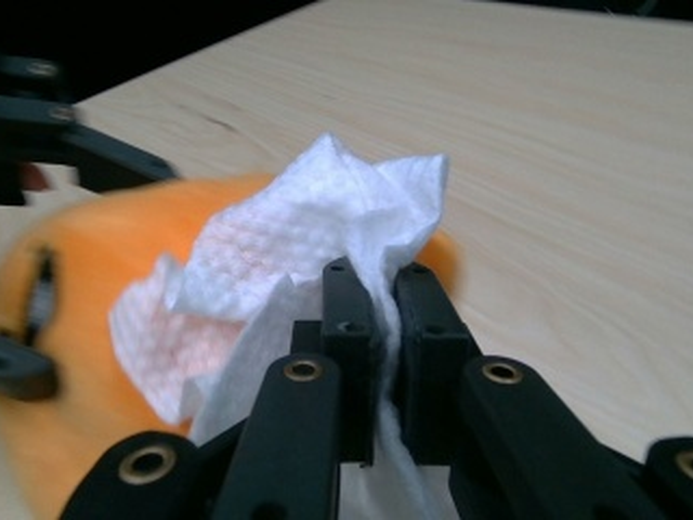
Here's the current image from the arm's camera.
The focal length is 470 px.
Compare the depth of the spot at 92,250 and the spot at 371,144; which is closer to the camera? The spot at 92,250.
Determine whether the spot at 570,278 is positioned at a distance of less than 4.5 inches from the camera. No.
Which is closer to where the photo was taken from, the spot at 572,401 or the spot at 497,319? The spot at 572,401.
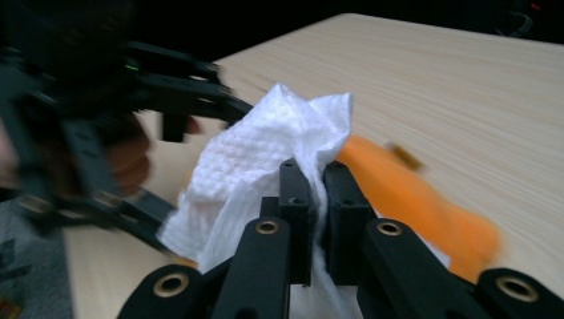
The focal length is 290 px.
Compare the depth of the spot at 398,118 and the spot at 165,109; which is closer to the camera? The spot at 165,109.
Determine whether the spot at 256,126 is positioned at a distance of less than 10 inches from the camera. Yes.
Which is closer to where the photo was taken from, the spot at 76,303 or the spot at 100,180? The spot at 100,180.
